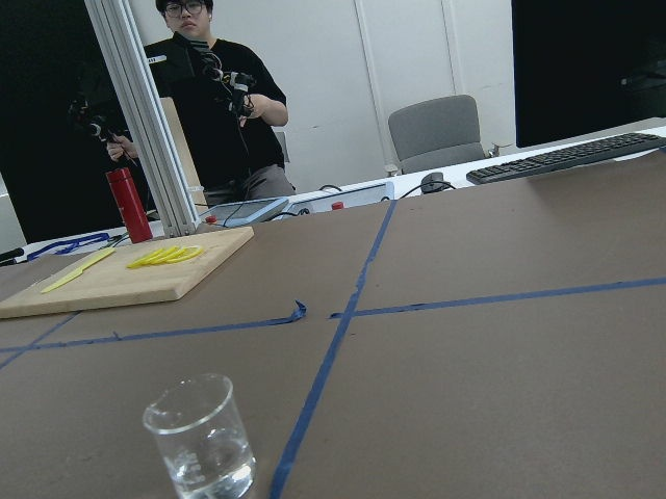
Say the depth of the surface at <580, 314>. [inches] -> I'd estimate 14.5 in.
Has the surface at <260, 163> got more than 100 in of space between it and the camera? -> no
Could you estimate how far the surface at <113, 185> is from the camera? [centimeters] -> 139.7 cm or so.
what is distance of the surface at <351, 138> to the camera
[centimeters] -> Estimated at 271.2 cm.
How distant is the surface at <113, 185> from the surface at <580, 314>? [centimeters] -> Around 134.1 cm.
